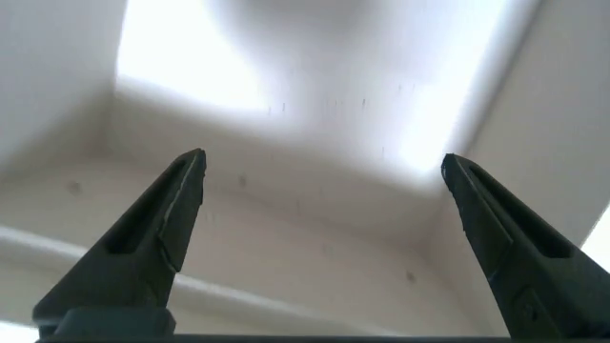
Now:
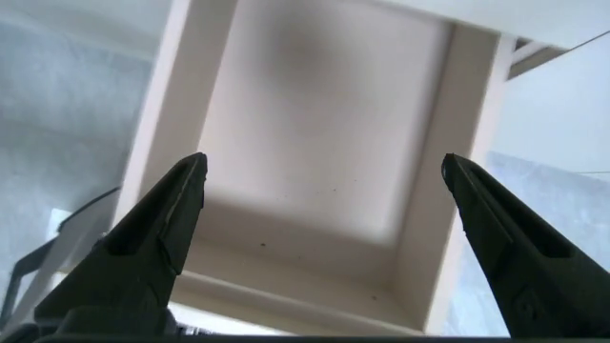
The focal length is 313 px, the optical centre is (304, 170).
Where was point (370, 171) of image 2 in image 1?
[423, 64]
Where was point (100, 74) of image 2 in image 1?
out of view
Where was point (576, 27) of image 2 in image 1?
out of view
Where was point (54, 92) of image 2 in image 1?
out of view
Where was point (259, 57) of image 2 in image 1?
out of view
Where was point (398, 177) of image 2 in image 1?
[467, 79]
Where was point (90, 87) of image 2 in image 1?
out of view
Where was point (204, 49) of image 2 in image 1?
out of view
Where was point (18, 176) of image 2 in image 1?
out of view
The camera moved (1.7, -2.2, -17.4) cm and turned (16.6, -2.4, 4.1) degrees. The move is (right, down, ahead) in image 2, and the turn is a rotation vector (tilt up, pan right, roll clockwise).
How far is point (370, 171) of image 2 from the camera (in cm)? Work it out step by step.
Match in image 1: (423, 64)
Lens distortion: small
With the camera's turn undone = (423, 64) rotated by (-16.6, 2.4, -4.1) degrees = (427, 149)
Disparity in x = 427 − 370 = 57 px
Pixels from centre = 427 − 304 = 123 px
Depth = (focal length × move right − pixels from centre × move ahead) / disparity = (313 × 1.7 − 123 × (-17.4)) / 57 = (532.1 − (-2140.2)) / 57 = 2672.3 / 57 = 46.9 cm
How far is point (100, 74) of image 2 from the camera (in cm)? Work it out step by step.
Match in image 1: out of view, so can't triangulate
Depth ≈ 82.5 cm
